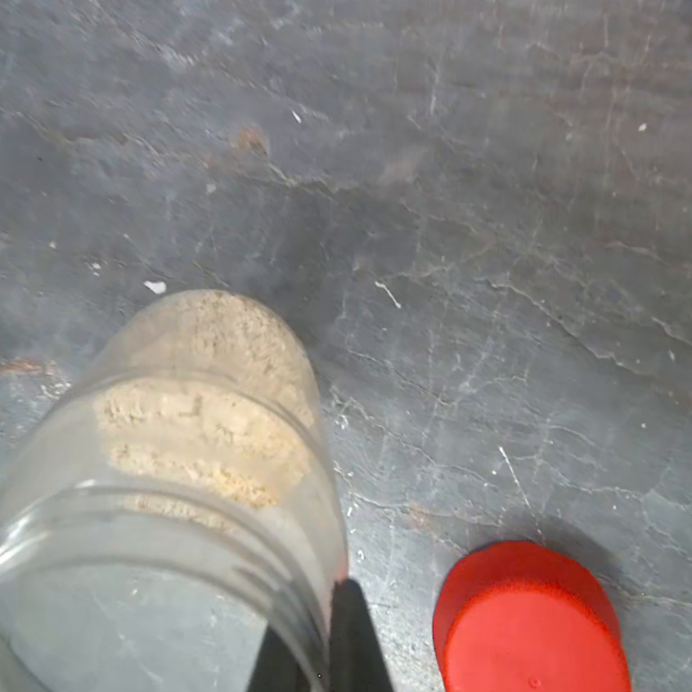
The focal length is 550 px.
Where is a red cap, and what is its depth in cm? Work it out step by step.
Position in the image: (527, 640)
Endpoints: (444, 683), (619, 637)
Apparent size = sqrt((619 - 444)^2 + (683 - 637)^2) = 181 px
Physical size: about 6.4 cm
Depth = focal length * physical size / apparent size = 550 * 6.4 / 181 = 19.4 cm
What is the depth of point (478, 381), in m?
0.237
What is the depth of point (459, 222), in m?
0.243
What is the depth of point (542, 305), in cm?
23.3
